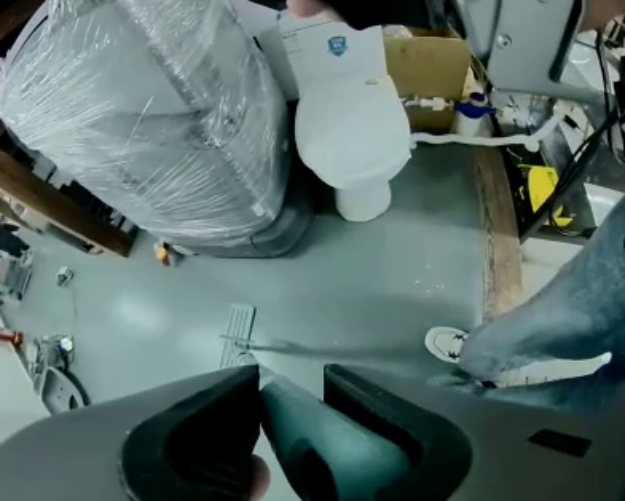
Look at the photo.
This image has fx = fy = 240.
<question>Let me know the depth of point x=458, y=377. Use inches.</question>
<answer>32.2 inches</answer>
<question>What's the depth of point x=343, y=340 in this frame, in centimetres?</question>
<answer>97.7 centimetres</answer>
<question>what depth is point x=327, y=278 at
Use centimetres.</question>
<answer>109.8 centimetres</answer>
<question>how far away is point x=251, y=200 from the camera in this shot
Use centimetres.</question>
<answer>80.8 centimetres</answer>
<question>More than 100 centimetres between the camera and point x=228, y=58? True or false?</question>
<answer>false</answer>
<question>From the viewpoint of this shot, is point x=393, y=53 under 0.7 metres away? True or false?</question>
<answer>false</answer>
